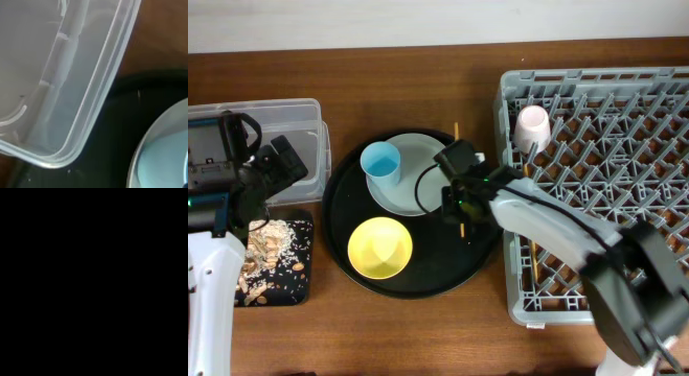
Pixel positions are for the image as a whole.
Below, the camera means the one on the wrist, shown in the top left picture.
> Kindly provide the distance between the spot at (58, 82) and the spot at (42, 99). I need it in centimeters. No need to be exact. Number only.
2
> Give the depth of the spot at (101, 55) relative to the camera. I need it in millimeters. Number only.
256
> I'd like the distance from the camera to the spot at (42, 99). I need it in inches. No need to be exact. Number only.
13
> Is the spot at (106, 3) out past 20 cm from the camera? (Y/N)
Y
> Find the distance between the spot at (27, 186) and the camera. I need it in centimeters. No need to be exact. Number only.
31
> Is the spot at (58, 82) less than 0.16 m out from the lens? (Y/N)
N
